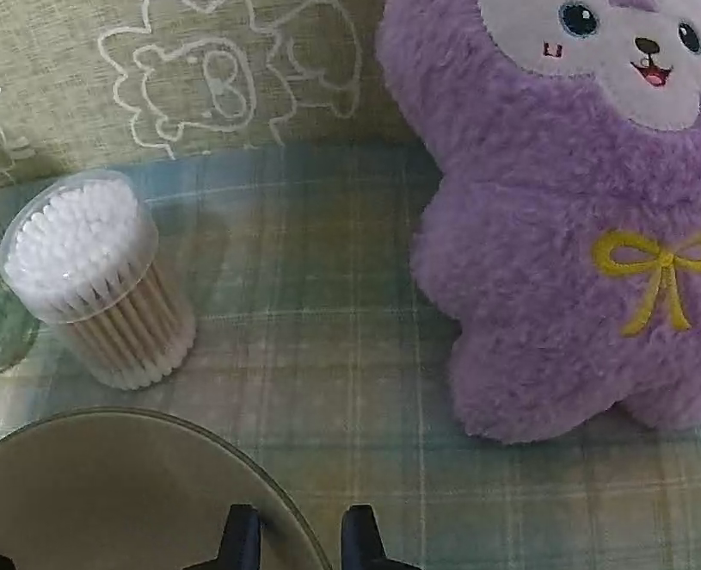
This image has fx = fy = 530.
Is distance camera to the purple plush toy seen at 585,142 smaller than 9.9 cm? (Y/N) N
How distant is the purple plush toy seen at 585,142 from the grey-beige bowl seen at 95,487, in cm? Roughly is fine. 16 cm
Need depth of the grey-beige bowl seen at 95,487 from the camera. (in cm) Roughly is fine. 12 cm
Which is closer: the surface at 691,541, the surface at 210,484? the surface at 210,484
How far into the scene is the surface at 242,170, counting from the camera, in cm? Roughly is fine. 27 cm
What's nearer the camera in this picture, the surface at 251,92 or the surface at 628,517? the surface at 628,517
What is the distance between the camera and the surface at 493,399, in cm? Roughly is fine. 17 cm
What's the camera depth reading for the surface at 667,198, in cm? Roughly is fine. 13 cm
